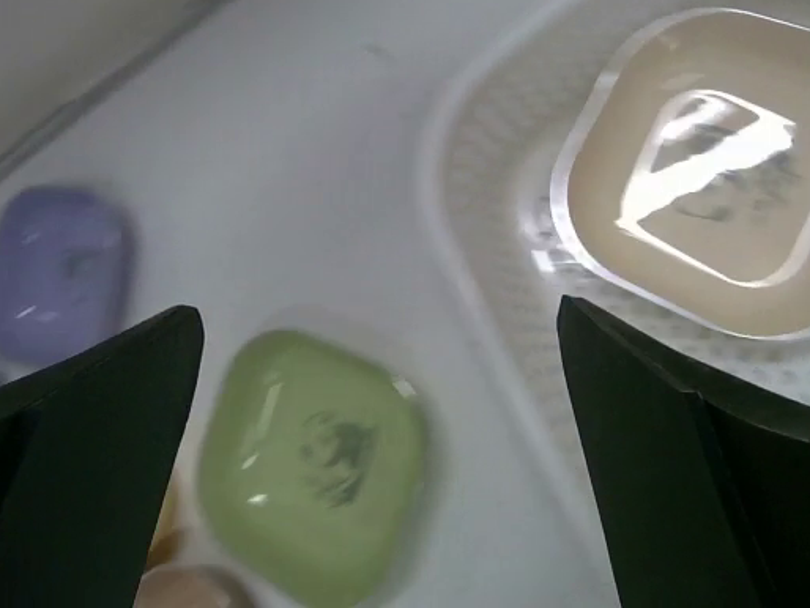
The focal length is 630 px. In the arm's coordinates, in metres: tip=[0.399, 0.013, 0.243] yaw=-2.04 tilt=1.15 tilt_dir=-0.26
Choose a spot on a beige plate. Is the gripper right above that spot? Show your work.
Beige plate: pixel (725, 186)
Spot straight below the gripper: (559, 351)
Offset right in the picture: about 0.090 m
Offset up in the picture: about 0.078 m
Picture right, in the arm's axes = (cos(yaw), sin(yaw)) = (cos(-2.04), sin(-2.04)) = (-0.452, -0.892)
Picture up, in the arm's axes = (-sin(yaw), cos(yaw)) = (0.892, -0.452)
Move = offset right * picture right + offset up * picture up = 0.090 * (-0.452, -0.892) + 0.078 * (0.892, -0.452) = (0.029, -0.116) m
Target = tip + move = (0.399, 0.013) + (0.029, -0.116) = (0.428, -0.103) m
Distance to move = sqrt(0.029^2 + (-0.116)^2) = 0.120 m
Lined up (within 0.02 m)? 0.120 >= 0.02, so no
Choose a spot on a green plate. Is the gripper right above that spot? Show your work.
Green plate: pixel (315, 435)
Spot straight below the gripper: (559, 351)
Offset right in the picture: about -0.155 m
Offset up in the picture: about -0.047 m
Picture right, in the arm's axes = (cos(yaw), sin(yaw)) = (cos(-2.04), sin(-2.04)) = (-0.452, -0.892)
Picture up, in the arm's axes = (-sin(yaw), cos(yaw)) = (0.892, -0.452)
Move = offset right * picture right + offset up * picture up = -0.155 * (-0.452, -0.892) + (-0.047) * (0.892, -0.452) = (0.028, 0.160) m
Target = tip + move = (0.399, 0.013) + (0.028, 0.160) = (0.427, 0.173) m
Distance to move = sqrt(0.028^2 + 0.160^2) = 0.162 m
Lined up (within 0.02 m)? 0.162 >= 0.02, so no
